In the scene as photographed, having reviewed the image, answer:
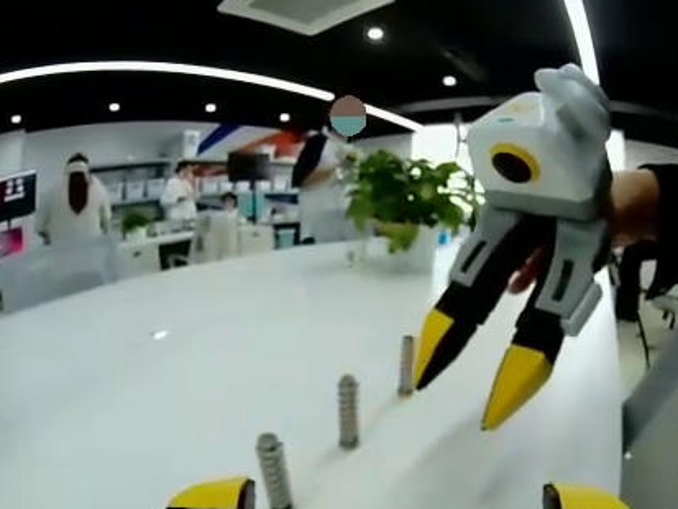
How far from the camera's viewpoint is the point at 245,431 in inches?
10.20

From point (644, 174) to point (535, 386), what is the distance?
184 millimetres

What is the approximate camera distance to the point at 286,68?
387.8 cm

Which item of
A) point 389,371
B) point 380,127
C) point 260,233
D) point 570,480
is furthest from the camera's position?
point 380,127

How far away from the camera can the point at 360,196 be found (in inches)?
36.59

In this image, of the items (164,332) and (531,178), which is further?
(164,332)

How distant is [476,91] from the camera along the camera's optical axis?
13.711 ft

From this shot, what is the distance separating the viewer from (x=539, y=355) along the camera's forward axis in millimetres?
148

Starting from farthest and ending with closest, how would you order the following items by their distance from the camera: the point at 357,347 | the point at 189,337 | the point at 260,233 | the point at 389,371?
the point at 260,233 > the point at 189,337 > the point at 357,347 > the point at 389,371

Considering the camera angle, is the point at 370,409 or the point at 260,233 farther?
the point at 260,233

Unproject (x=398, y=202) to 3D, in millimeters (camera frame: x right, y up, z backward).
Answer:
(141, 129, -846)

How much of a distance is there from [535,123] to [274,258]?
1.136m

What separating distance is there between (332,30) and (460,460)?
3764mm

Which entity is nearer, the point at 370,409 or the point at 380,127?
the point at 370,409

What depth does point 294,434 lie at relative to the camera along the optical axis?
25.5 centimetres

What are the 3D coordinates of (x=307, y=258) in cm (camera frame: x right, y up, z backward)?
(-10.8, -1.2, -121.0)

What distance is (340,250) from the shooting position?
1.361m

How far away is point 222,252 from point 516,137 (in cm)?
347.3

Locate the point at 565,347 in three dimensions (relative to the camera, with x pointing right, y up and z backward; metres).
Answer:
(0.320, -0.123, -0.407)

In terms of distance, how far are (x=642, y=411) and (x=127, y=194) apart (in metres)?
5.143

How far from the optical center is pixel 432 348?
199mm

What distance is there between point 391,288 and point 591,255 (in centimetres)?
62.8

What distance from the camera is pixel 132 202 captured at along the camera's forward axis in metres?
4.134
